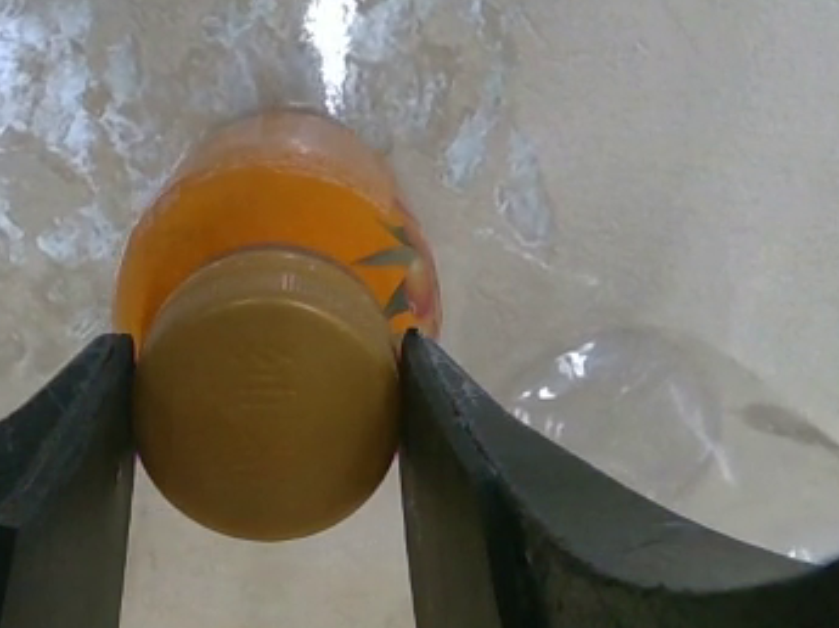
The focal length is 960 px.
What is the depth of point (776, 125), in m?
0.253
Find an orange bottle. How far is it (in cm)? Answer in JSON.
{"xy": [276, 276], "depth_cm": 13.7}
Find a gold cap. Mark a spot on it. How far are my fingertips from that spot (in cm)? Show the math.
Where the fingertips would meet: at (268, 356), depth ≈ 14.9 cm
Gold cap: at (266, 383), depth ≈ 13.3 cm
Forward = object depth - fingertip depth = 13.3 - 14.9 = -1.6 cm
Right of the fingertips ≈ 0.0 cm
Down from the fingertips ≈ 0.2 cm
Total distance = √(forward² + right² + down²) = √((-1.6)² + 0.0² + 0.2²) = 1.6 cm
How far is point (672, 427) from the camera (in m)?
0.273
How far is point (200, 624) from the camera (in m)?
0.281
